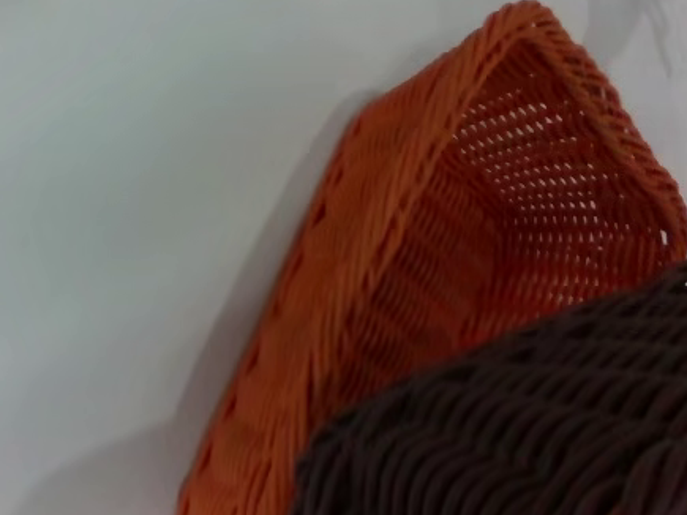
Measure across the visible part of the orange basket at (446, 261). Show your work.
Real span ≈ 25.7 cm
Edge pixels: (181, 488), (618, 99)
Span in the image = sqrt((618 - 181)^2 + (488 - 99)^2) = 585 px
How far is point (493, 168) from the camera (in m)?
0.482
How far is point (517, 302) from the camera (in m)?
0.510
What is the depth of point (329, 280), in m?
0.356
